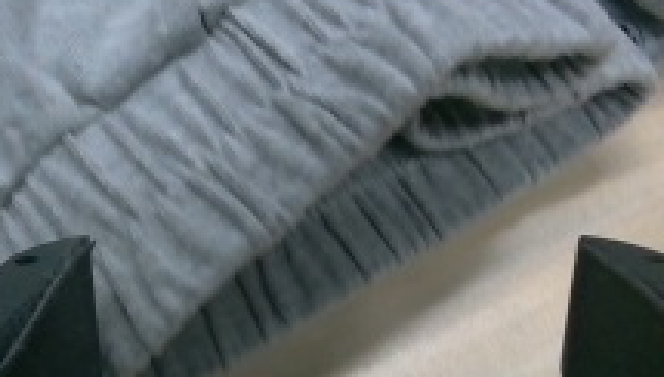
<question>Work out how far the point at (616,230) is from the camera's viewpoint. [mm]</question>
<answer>162 millimeters</answer>
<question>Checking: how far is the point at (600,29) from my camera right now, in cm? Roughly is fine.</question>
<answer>14 centimeters</answer>
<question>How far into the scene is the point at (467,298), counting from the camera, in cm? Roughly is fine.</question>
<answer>15 centimeters</answer>
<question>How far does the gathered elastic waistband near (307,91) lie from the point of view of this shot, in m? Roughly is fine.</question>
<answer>0.11 meters</answer>
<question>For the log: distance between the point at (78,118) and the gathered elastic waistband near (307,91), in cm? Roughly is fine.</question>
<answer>4 centimeters</answer>
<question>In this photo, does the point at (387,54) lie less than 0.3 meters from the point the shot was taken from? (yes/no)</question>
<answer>Yes</answer>
